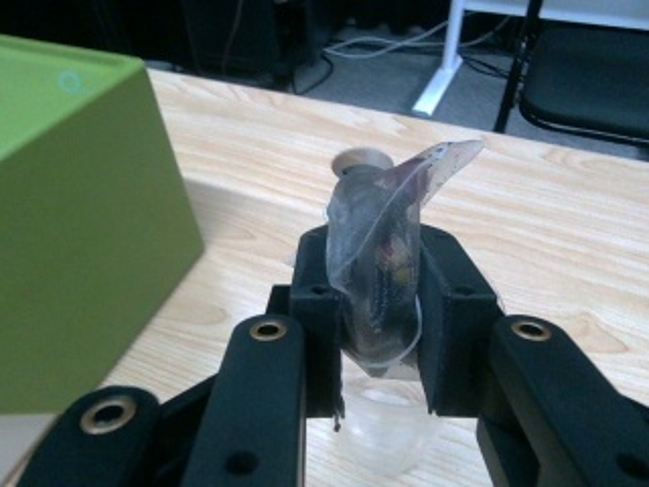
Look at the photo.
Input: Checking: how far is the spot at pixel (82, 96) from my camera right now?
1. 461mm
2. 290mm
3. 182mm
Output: 3
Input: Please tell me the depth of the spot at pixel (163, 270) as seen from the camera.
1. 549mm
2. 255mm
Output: 2
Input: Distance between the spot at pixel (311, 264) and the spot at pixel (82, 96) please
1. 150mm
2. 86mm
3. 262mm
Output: 1
